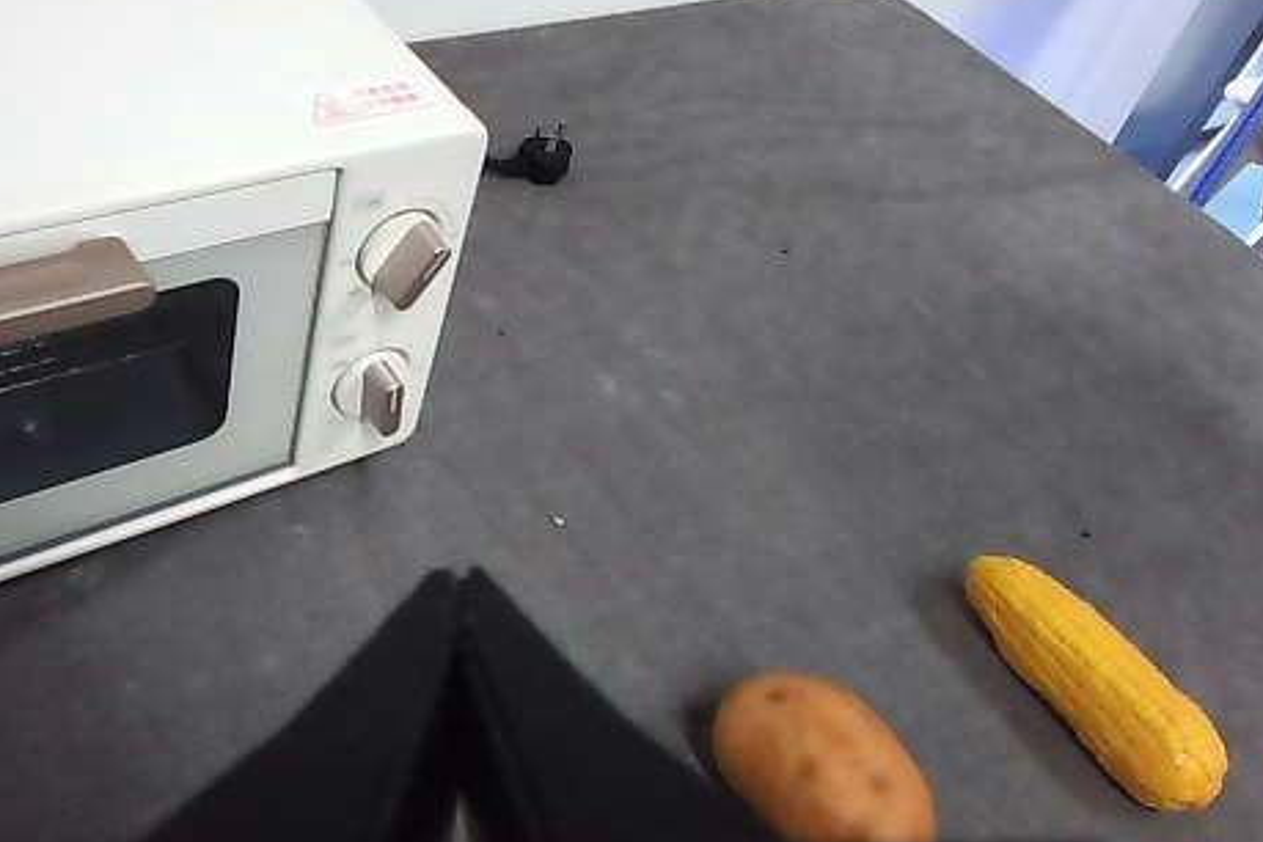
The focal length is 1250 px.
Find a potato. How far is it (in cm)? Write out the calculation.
Position in the image: (804, 749)
Edge pixels: (716, 759), (914, 759)
Size in pixels = 914 - 716 = 198 px
Physical size ≈ 7.4 cm
Distance from the camera = focal length · physical size / size in pixels = 1250 · 7.4 / 198 = 46.7 cm
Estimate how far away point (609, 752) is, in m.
0.090
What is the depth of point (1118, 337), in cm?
79.9
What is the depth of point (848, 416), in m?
0.699
